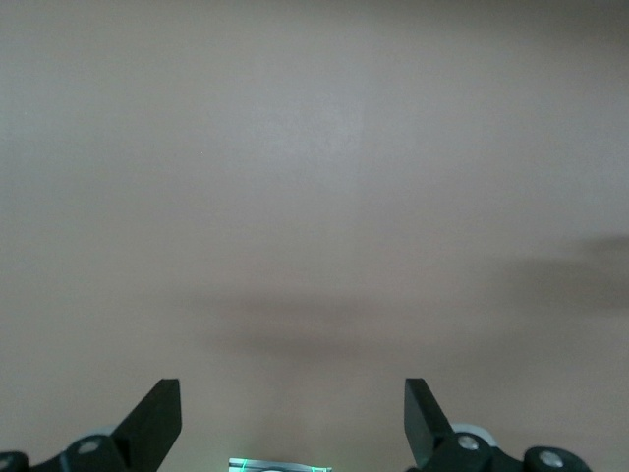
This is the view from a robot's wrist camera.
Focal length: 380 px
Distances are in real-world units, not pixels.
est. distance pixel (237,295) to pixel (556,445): 25.0 inches
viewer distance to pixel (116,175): 24.7 inches
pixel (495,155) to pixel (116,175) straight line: 24.6 inches
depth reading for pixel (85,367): 26.5 inches
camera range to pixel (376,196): 24.8 inches
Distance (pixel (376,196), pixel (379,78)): 7.3 inches
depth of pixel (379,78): 23.7 inches
